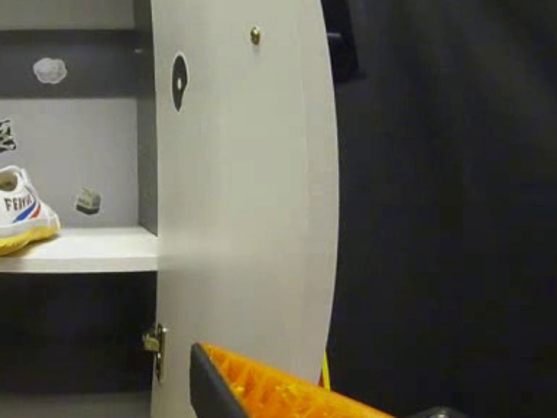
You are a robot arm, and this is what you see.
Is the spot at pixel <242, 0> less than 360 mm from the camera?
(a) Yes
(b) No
a
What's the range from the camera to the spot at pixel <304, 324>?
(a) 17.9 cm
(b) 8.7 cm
a
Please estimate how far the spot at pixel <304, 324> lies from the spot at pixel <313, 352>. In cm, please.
1.6 cm
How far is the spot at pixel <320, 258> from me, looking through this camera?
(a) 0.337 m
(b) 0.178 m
b
